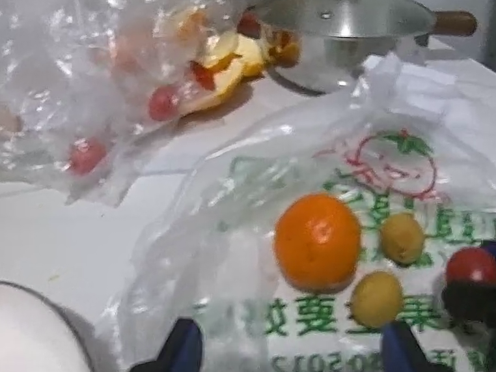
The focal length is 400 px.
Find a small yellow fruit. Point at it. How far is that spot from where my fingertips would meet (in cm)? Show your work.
Where the fingertips would meet: pixel (286, 333), depth ≈ 13.1 cm
Small yellow fruit: pixel (375, 303), depth ≈ 17.1 cm
Forward = object depth - fingertip depth = 17.1 - 13.1 = 4.0 cm
Right of the fingertips ≈ 3.9 cm
Down from the fingertips ≈ -0.2 cm
Total distance = √(forward² + right² + down²) = √(4.0² + 3.9² + (-0.2)²) = 5.6 cm
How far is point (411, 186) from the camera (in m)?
0.223
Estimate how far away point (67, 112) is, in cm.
23.8
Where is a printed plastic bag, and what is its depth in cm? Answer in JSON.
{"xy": [36, 51], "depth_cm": 21.5}
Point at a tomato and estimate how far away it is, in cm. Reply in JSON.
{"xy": [470, 265], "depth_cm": 16.0}
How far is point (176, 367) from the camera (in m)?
0.095
